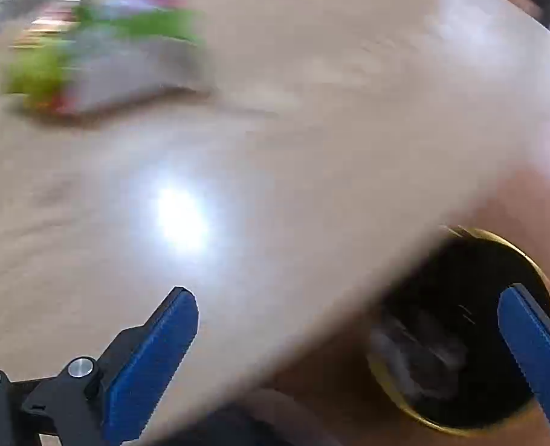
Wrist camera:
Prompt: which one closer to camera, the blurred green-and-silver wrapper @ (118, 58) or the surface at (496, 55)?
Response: blurred green-and-silver wrapper @ (118, 58)

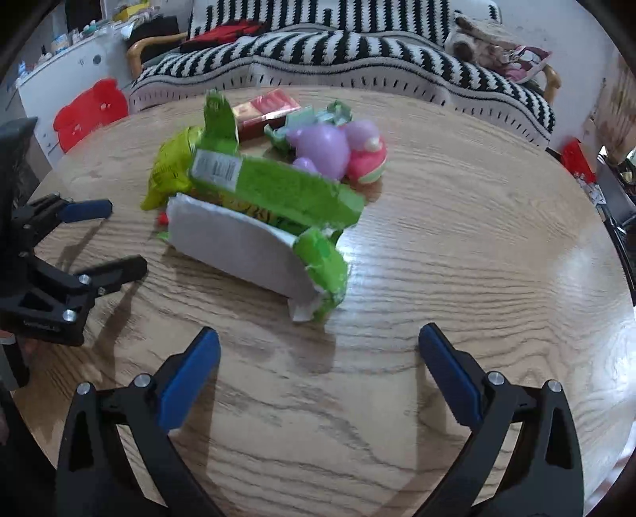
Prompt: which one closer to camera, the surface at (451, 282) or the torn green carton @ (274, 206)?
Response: torn green carton @ (274, 206)

